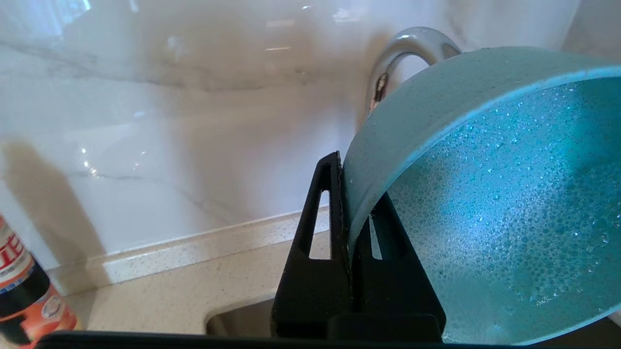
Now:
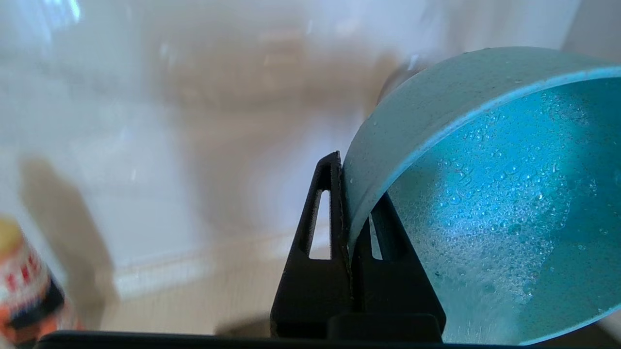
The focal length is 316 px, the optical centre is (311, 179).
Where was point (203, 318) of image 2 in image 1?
[195, 306]
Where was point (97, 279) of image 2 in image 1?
[88, 265]
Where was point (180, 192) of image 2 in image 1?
[171, 176]
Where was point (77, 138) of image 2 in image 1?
[62, 118]
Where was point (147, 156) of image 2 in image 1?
[136, 138]
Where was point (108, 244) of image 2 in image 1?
[98, 228]
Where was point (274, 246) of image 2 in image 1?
[269, 234]
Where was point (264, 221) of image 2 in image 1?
[259, 208]
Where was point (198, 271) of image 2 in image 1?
[191, 257]
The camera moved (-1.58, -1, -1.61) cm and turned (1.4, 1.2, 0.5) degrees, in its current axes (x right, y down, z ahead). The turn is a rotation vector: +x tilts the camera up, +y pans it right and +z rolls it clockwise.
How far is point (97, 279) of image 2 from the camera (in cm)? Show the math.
Match in image 1: (88, 265)
Lens distortion: small
Without the rotation = (88, 265) rotated by (-1.4, -1.2, -0.5) degrees = (77, 277)
Disparity in x = 77 - 97 = -20 px
Pixels from centre = 77 - 311 = -234 px
Depth = (focal length * move right - pixels from centre * move ahead) / disparity = (316 * (-1.58) - (-234) * (-1.61)) / (-20) = (-499.28 - 376.74) / (-20) = -876.02 / (-20) = 43.8 cm
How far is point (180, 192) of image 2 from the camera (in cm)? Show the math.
Match in image 1: (171, 176)
Lens distortion: small
Without the rotation = (171, 176) rotated by (-1.4, -1.2, -0.5) degrees = (163, 185)
Disparity in x = 163 - 180 = -17 px
Pixels from centre = 163 - 311 = -148 px
Depth = (focal length * move right - pixels from centre * move ahead) / disparity = (316 * (-1.58) - (-148) * (-1.61)) / (-17) = (-499.28 - 238.28) / (-17) = -737.56 / (-17) = 43.4 cm
